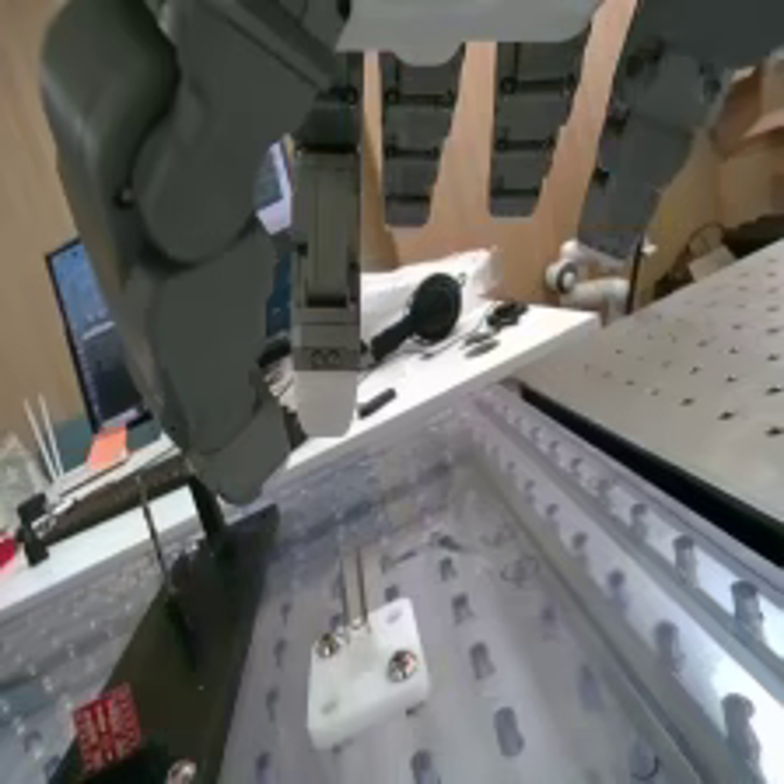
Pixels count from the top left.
Operator: Looking at this photo, what's the depth of the small white block? Give it in cm.
Robot: That's 15.7 centimetres.
Operator: need width of the small white block
Give it in cm.
Robot: Probably around 3.9 centimetres.
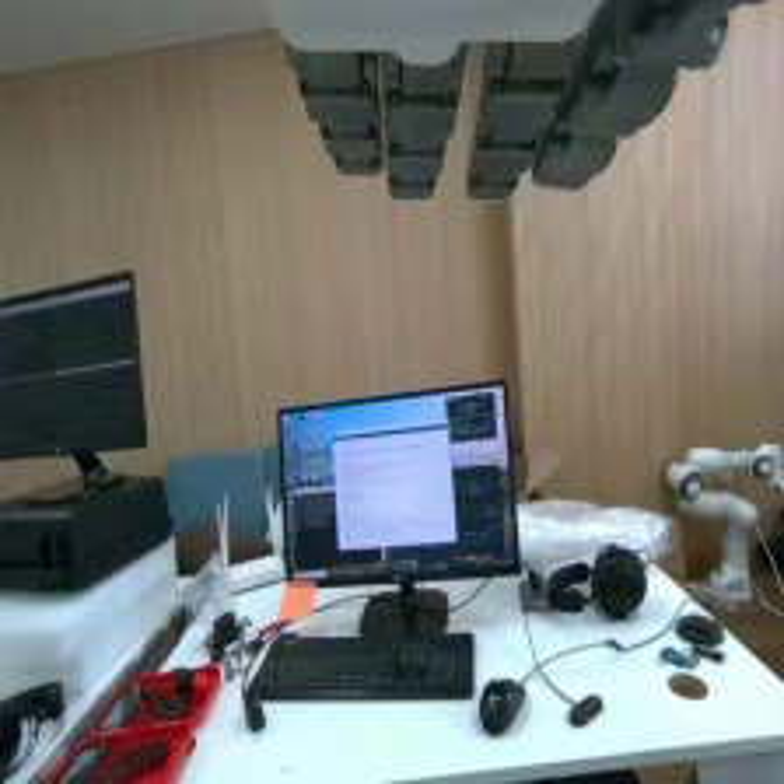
Operator: Looking at this photo, what's the depth of the monitor? Give it in cm.
Robot: That's 110.1 centimetres.
